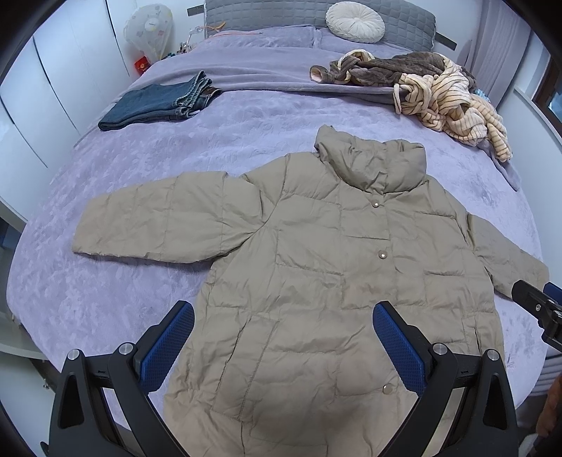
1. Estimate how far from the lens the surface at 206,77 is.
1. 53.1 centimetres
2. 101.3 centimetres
1.
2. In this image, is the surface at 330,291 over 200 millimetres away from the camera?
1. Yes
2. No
1.
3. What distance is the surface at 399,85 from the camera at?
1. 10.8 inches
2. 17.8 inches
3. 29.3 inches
2.
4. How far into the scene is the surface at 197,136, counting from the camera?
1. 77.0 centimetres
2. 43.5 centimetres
2.
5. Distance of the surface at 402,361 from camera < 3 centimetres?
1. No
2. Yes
1.
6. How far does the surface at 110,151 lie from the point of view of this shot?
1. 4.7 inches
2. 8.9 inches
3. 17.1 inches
3.
